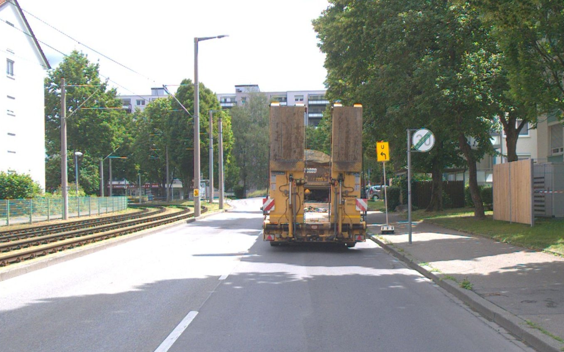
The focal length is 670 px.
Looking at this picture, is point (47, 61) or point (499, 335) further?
point (47, 61)

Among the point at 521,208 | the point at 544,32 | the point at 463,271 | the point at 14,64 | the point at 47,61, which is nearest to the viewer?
the point at 463,271

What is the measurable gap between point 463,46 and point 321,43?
10.5 metres

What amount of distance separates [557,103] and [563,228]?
124 inches

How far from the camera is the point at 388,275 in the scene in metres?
12.1

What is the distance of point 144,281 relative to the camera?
37.4ft

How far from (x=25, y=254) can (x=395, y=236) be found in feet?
34.1

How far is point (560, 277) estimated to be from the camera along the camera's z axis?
10289 mm

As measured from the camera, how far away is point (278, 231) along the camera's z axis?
16.0m

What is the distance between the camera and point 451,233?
2060cm

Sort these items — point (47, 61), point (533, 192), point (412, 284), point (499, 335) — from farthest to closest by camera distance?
point (47, 61) > point (533, 192) > point (412, 284) > point (499, 335)

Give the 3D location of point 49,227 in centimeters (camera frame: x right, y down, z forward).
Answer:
(-1043, 220, 3062)

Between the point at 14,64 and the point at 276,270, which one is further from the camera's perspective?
the point at 14,64

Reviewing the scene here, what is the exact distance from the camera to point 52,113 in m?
67.2

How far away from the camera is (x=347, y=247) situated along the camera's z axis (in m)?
17.9

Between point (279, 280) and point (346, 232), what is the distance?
5095 mm

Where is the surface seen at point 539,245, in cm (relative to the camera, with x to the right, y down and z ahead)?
(581, 149, 1476)

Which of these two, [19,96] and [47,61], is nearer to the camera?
[19,96]

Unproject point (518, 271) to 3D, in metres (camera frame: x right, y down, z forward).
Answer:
(4.08, 1.57, 11.33)

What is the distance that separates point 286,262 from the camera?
14534 mm

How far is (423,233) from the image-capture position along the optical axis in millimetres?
21570

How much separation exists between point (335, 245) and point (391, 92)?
8043 millimetres

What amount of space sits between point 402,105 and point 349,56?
29.2ft
